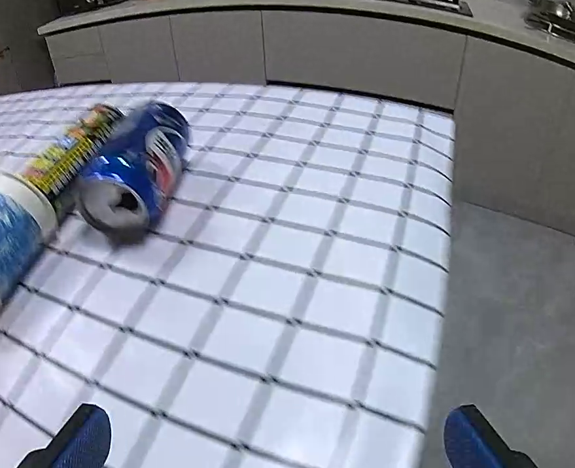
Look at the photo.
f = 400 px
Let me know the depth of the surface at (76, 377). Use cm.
That's 19.4 cm.
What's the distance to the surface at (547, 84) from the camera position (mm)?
Roughly 1170 mm from the viewpoint.
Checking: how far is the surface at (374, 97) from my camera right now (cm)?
Close to 149.9 cm.
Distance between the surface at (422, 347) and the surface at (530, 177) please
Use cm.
My estimate is 157.6 cm.
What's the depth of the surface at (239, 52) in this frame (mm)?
That's 1547 mm.
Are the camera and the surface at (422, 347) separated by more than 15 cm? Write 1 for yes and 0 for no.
1
